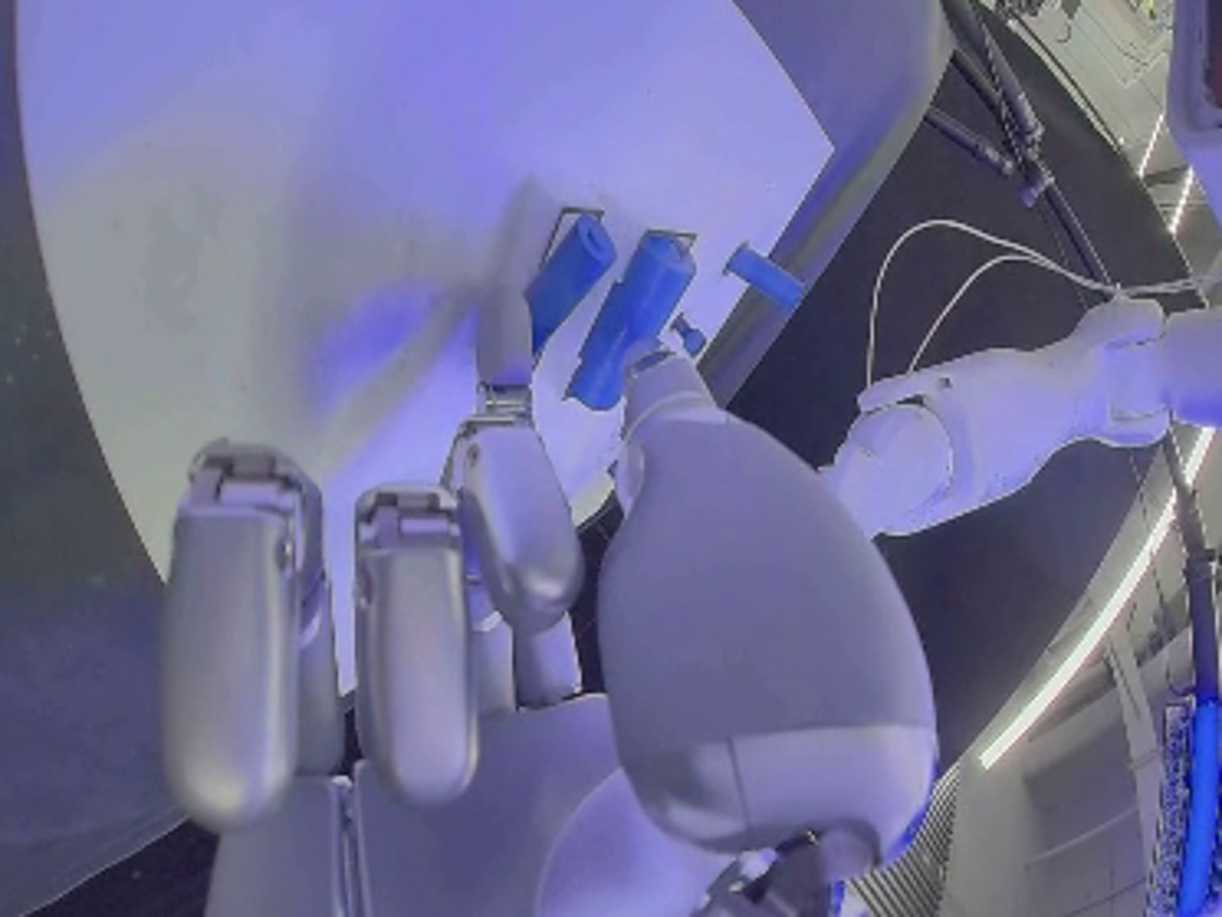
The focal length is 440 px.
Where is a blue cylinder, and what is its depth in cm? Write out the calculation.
Pixel: (661, 264)
Edge pixels: (605, 306), (656, 336)
Size in the image = √((656 - 605)² + (336 - 306)²) = 59 px
Physical size ≈ 2.0 cm
Distance from the camera = focal length × physical size / size in the image = 440 × 2.0 / 59 = 14.9 cm
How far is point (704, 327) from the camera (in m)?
0.305
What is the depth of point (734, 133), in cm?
16.3
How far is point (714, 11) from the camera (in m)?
0.110
